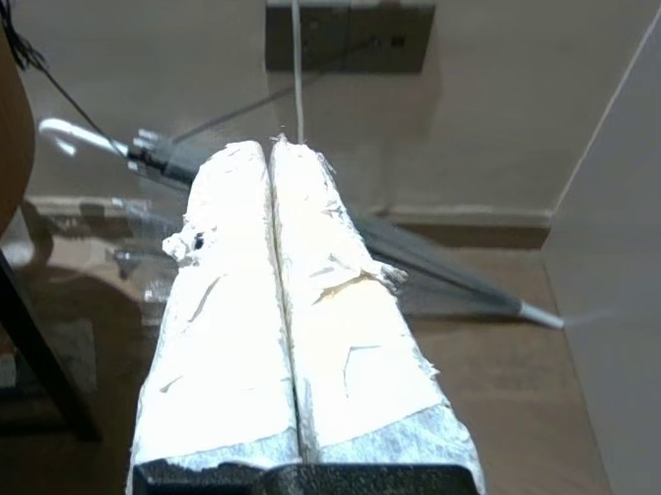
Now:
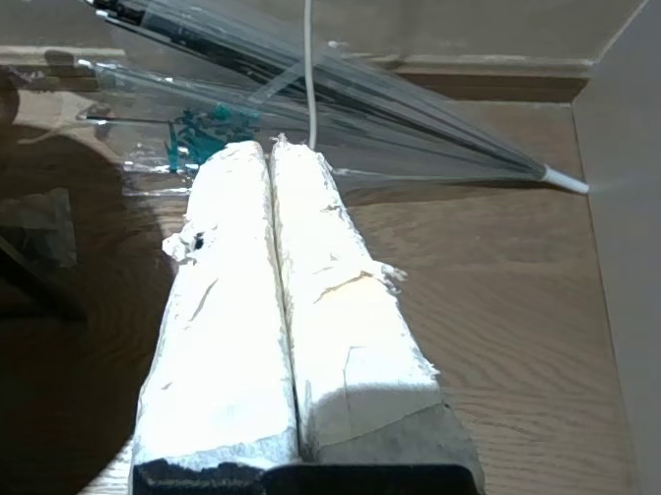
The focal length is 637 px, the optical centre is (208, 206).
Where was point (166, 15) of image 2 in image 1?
[186, 165]
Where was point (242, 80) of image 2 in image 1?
hidden
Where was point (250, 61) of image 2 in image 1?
hidden
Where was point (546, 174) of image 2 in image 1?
[522, 309]
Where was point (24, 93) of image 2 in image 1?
[57, 240]
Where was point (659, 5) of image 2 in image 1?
[592, 160]
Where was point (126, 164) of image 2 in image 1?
[146, 296]
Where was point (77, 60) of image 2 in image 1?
[107, 210]
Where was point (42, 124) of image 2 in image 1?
[72, 266]
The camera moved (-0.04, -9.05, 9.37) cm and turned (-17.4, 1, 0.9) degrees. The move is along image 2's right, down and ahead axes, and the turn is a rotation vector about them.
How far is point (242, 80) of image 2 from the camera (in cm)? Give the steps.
In image 1: hidden, so can't triangulate
Estimated depth: about 70.0 cm
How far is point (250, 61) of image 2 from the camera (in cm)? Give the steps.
In image 1: hidden, so can't triangulate
Estimated depth: about 67.7 cm
